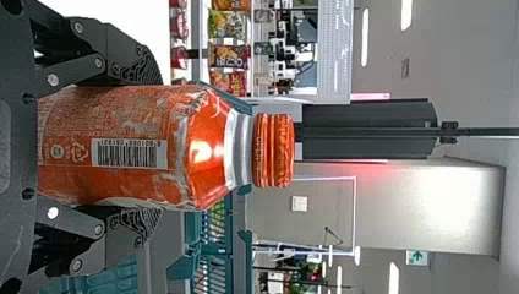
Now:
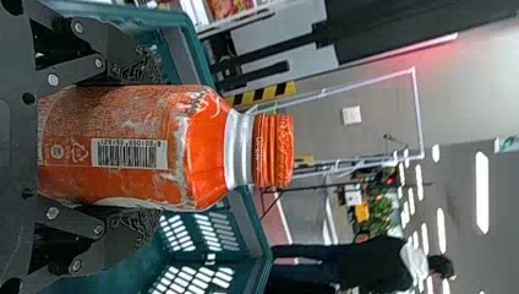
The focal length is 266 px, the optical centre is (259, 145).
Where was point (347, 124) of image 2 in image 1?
[294, 211]
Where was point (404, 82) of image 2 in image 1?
[347, 187]
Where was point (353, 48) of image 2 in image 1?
[316, 149]
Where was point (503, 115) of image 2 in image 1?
[414, 232]
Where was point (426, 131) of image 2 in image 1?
[357, 232]
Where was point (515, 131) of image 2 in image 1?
[422, 248]
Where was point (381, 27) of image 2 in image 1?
[340, 140]
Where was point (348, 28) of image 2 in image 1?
[317, 134]
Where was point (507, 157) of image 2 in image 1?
[415, 270]
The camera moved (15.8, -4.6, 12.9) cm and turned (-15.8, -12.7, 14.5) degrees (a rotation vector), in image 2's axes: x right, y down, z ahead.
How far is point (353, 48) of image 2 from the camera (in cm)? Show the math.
Same point in image 1: (316, 149)
Lens distortion: small
Corrected for the turn = (316, 149) rotated by (15.8, 12.7, -14.5) degrees = (375, 47)
Shift in x = 375 - 353 = 22 px
Pixels from centre = 375 - 259 = 116 px
Depth = (focal length * move right - pixels from centre * move ahead) / shift = (266 * 15.8 - 116 * 12.9) / 22 = (4202.8 - 1496.4) / 22 = 2706.4 / 22 = 123.0 cm
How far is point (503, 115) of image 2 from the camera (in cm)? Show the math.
Same point in image 1: (414, 232)
Lens distortion: small
Corrected for the turn = (414, 232) rotated by (15.8, 12.7, -14.5) degrees = (509, 110)
Shift in x = 509 - 503 = 6 px, too small to triangulate
Depth ≈ 172.3 cm
